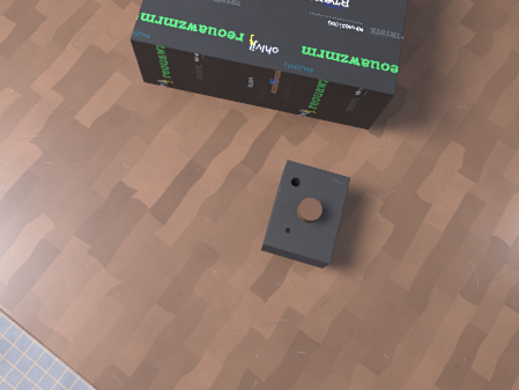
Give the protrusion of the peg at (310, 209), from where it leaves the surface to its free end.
10 millimeters.
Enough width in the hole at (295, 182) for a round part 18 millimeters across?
No.
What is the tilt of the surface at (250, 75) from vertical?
0 degrees.
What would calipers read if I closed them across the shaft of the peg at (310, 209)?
21 millimeters.
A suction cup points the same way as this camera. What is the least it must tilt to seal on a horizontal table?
16 degrees.
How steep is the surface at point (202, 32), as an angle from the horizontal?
0 degrees.
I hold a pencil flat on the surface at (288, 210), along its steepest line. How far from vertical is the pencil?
90 degrees.
